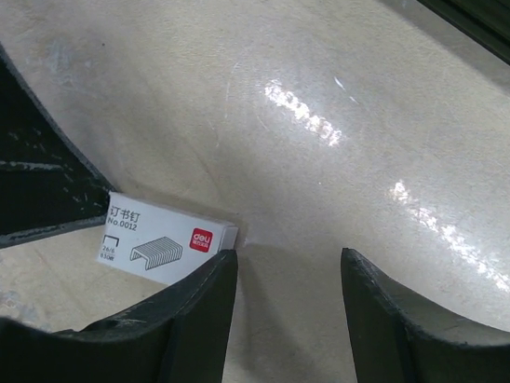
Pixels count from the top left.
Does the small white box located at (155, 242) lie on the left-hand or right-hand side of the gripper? Confirmed: left.
